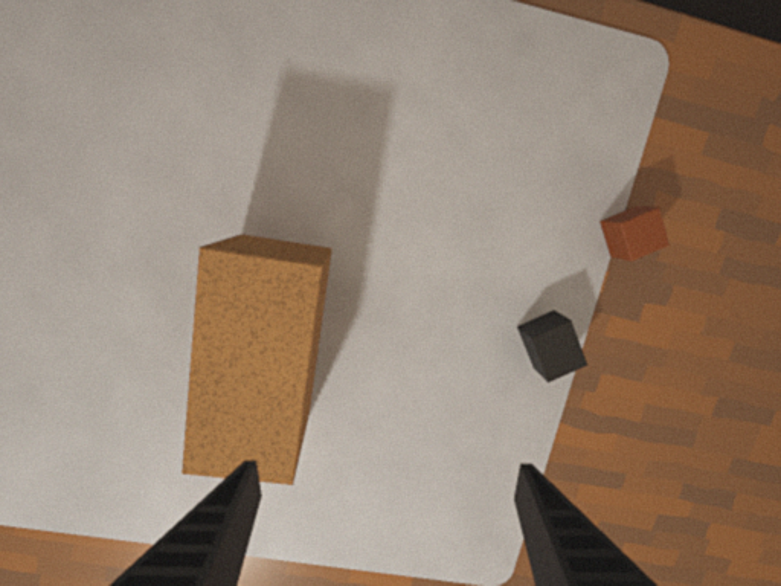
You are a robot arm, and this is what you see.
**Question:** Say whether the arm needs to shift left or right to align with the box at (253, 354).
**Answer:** left

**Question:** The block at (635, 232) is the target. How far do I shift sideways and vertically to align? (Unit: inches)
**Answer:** 5.8 to the right, 1.1 up

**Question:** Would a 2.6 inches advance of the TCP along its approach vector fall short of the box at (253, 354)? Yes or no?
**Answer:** yes

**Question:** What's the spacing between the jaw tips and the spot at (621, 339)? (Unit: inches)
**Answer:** 9.6

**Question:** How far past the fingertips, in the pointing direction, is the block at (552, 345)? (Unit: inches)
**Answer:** 5.6

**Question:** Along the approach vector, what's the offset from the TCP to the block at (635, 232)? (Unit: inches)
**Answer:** 6.4

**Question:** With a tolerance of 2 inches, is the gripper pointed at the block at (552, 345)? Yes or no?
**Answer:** no

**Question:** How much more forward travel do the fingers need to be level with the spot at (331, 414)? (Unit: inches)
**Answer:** 5.7

